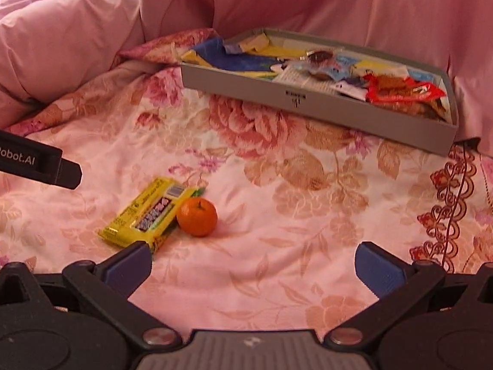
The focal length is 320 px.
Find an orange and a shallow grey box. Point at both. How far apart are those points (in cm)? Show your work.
Orange: pixel (197, 215), depth: about 27.3 cm
Shallow grey box: pixel (418, 131), depth: about 30.0 cm
Gap across the image: about 23.5 cm
Depth gap = 30.0 - 27.3 = 2.7 cm
Straight-line distance = sqrt(gap across the image^2 + depth gap^2) = sqrt(23.5^2 + 2.7^2) = 23.7 cm
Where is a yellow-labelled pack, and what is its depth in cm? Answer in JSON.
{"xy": [147, 221], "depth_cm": 27.4}
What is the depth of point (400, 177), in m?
0.32
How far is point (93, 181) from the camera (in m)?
0.32
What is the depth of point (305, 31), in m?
0.58
